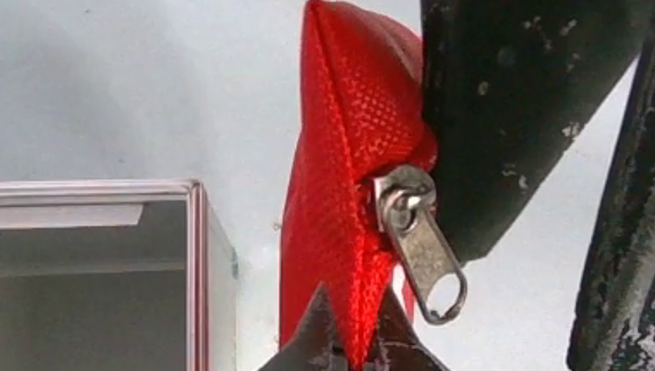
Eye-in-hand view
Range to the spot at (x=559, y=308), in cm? 36.5 centimetres
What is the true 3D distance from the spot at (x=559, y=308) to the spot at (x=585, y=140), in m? 0.093 metres
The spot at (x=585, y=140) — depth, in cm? 39.3 centimetres
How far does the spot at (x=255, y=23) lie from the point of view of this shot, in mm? 411 millimetres
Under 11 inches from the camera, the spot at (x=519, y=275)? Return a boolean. False
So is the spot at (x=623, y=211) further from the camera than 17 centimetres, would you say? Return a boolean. False
